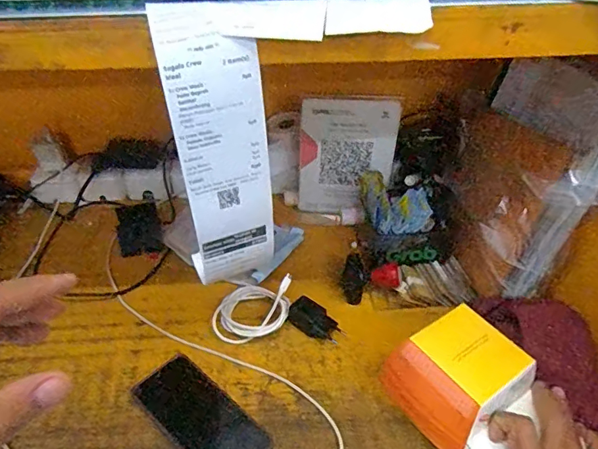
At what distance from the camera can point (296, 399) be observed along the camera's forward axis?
547 millimetres

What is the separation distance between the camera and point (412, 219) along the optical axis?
0.64 meters

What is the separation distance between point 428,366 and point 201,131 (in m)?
0.32

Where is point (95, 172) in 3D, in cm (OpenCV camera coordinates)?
(-35.8, -9.2, 80.0)

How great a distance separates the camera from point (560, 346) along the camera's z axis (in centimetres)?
59.4

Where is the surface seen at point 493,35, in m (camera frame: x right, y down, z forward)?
(0.156, -0.154, 0.405)

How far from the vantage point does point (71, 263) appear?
0.68 metres

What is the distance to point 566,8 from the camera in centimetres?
39.6

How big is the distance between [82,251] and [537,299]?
63.1 cm

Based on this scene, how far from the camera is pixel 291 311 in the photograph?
62.2 centimetres

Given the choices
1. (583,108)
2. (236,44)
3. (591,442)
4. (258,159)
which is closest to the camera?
(236,44)

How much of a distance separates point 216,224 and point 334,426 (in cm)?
25.8

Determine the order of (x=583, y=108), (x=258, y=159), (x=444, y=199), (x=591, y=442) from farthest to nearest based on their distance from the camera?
(x=444, y=199) > (x=583, y=108) > (x=591, y=442) > (x=258, y=159)

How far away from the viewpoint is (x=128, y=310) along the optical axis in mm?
632

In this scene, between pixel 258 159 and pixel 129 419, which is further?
pixel 129 419

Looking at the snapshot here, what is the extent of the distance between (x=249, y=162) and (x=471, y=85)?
447 millimetres

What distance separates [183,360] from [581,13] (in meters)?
0.52

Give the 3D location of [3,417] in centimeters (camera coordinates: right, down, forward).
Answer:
(-14.0, 9.1, 21.1)

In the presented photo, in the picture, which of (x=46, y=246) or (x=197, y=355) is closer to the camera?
(x=197, y=355)

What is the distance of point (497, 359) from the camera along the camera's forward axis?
1.630 ft

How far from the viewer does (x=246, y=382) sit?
561mm

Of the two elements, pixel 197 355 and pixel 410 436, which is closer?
pixel 410 436

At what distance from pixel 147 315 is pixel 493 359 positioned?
42.1 centimetres
